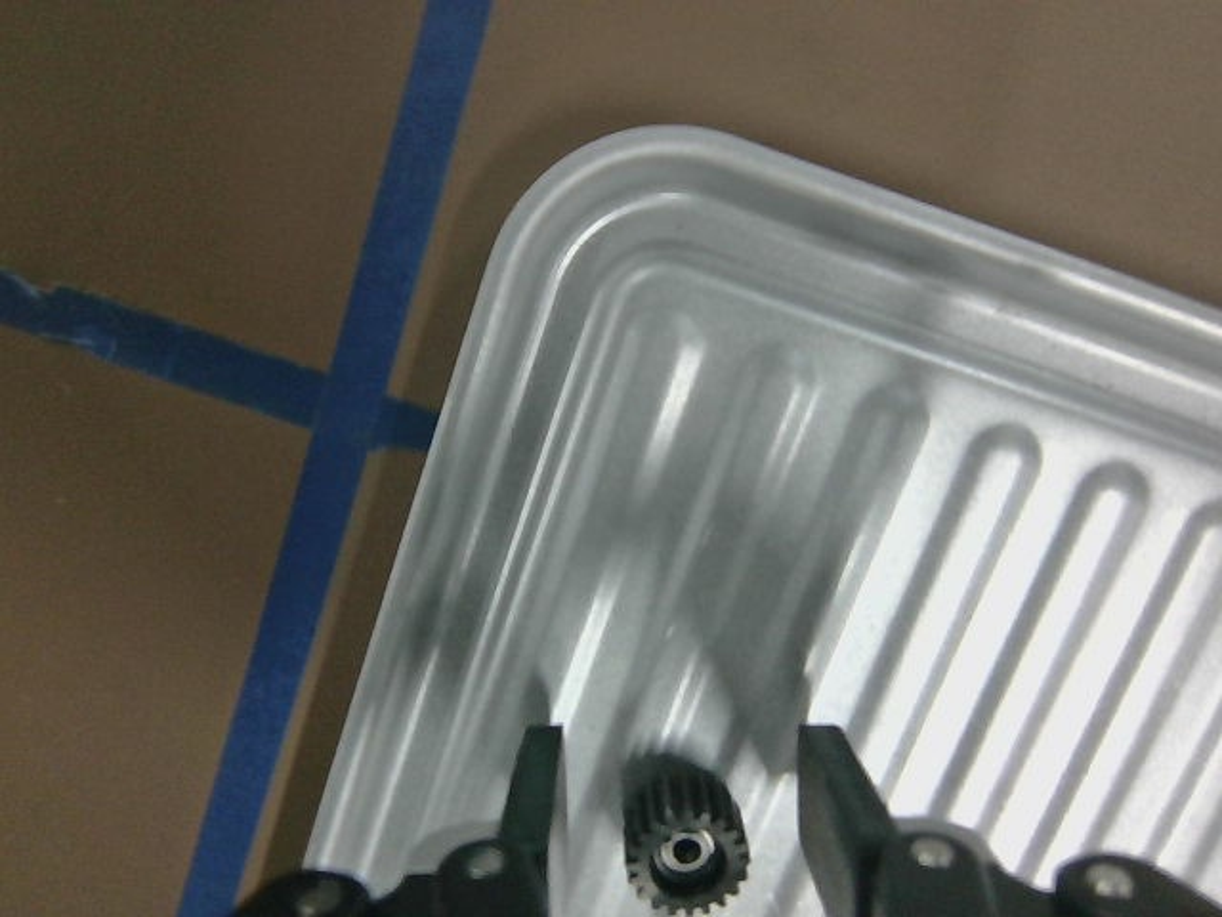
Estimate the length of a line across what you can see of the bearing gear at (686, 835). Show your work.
Actual size ≈ 1.7 cm
Edges: (625, 835), (745, 835)
Size in the image = 745 - 625 = 120 px
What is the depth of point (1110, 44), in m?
0.138
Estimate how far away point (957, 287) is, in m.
0.143
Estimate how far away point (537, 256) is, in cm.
13.6
